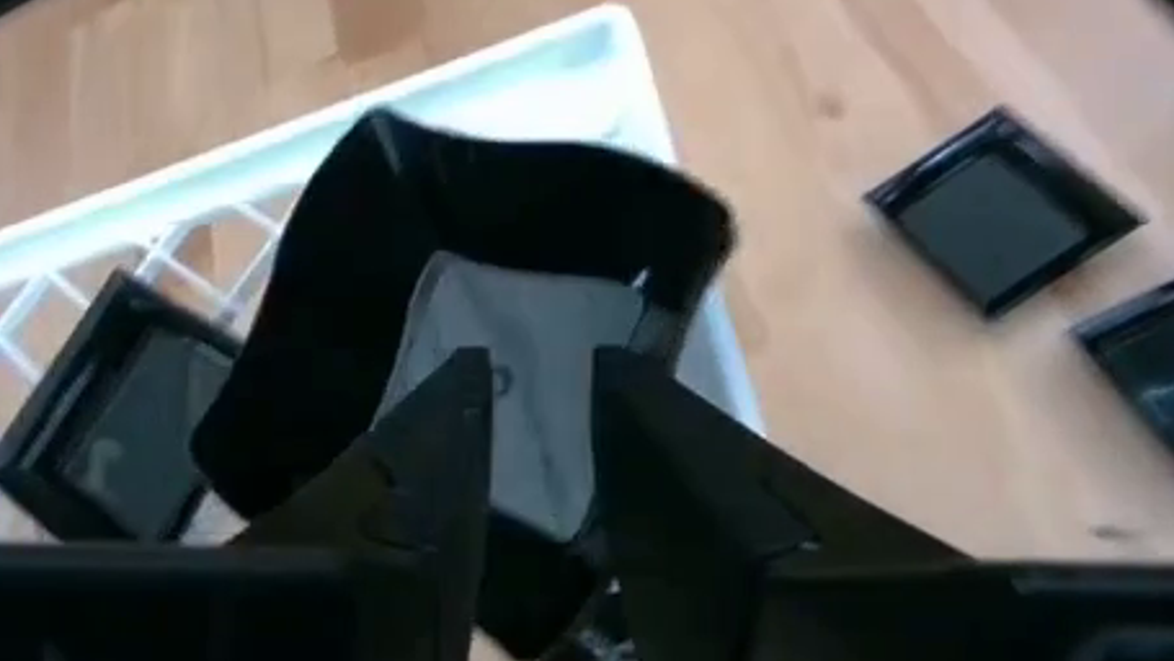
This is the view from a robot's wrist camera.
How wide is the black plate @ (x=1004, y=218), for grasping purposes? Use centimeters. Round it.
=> 6
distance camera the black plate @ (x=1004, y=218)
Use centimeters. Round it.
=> 30
